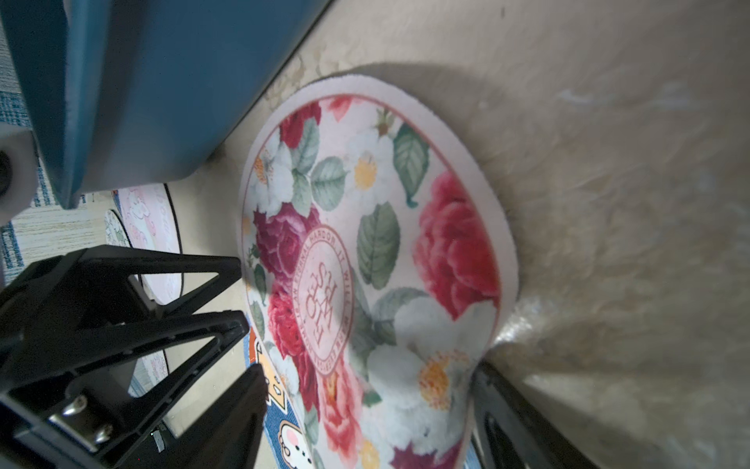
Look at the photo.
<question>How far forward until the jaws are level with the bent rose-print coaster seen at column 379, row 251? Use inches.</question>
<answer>0.8 inches</answer>
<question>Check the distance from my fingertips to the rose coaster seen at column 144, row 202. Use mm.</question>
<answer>290 millimeters</answer>
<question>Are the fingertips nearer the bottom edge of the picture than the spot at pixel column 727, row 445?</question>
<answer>nope</answer>
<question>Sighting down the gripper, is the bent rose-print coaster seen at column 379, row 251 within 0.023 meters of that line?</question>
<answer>nope</answer>
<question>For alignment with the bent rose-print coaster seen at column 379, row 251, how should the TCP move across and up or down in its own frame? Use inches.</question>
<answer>0.1 inches right / 1.6 inches up</answer>
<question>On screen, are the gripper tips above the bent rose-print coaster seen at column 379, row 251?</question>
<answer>nope</answer>
